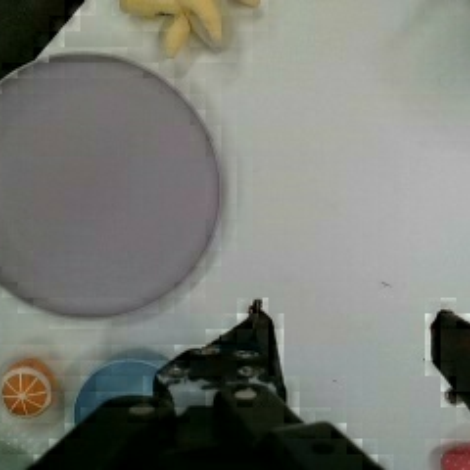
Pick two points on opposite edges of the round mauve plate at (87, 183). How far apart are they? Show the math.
True span ≈ 22.2 cm
Edges: (89, 55), (89, 316)
Apparent span = 316 − 55 = 261 px
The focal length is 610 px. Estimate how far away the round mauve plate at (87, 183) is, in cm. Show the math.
Distance = focal length × true span ÷ apparent span = 610 × 22.2 ÷ 261 = 51.9 cm
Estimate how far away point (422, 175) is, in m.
0.546
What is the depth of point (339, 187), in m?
0.541
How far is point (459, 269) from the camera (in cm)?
54.9
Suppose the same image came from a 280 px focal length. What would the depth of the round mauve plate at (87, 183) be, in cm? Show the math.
Distance = focal length × true span ÷ apparent span = 280 × 22.2 ÷ 261 = 23.8 cm
